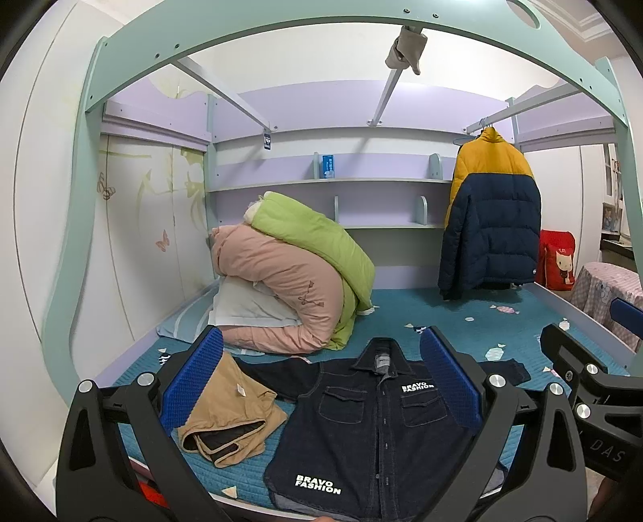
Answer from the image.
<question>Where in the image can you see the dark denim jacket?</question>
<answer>(x=361, y=433)</answer>
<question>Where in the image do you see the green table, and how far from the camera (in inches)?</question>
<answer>can't see any green table</answer>
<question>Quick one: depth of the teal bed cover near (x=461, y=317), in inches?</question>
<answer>37.8 inches</answer>
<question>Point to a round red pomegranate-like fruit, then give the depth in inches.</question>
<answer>not in this picture</answer>
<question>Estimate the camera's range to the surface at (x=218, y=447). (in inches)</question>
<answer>14.2 inches</answer>
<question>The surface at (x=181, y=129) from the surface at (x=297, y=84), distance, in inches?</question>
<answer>25.3 inches</answer>
